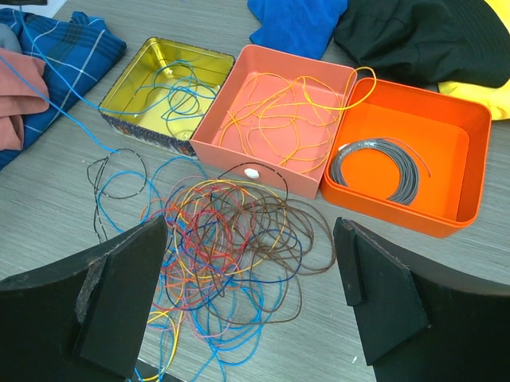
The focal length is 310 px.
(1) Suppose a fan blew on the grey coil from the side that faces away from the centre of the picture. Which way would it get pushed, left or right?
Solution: left
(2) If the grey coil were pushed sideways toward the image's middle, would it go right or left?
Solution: left
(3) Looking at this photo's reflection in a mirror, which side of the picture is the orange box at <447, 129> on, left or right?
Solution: left
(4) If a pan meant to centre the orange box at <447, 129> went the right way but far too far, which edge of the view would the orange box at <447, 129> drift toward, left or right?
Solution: left
